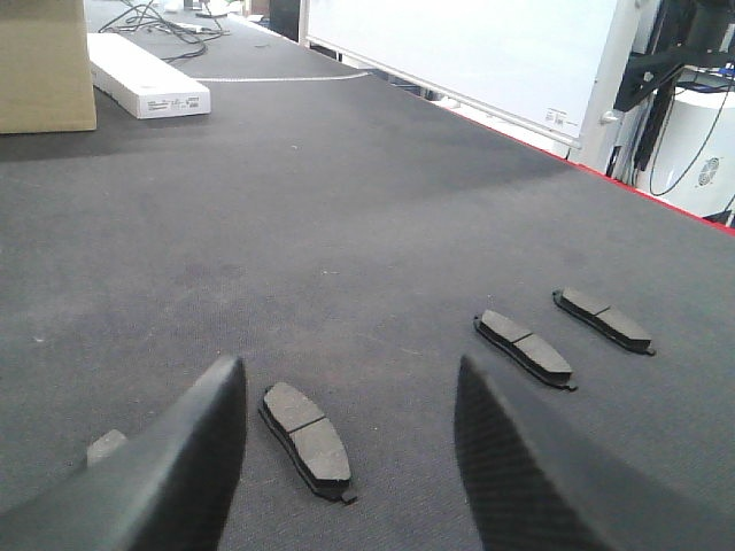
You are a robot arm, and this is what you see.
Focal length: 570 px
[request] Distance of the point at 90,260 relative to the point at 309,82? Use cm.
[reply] approximately 94.7 centimetres
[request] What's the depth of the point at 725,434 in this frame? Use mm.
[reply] approximately 467 millimetres
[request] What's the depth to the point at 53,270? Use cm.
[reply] approximately 57.7 centimetres
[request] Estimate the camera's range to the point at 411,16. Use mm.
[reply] approximately 1440 millimetres
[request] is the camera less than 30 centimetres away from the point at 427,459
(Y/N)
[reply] N
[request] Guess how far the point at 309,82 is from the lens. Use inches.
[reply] approximately 56.1 inches
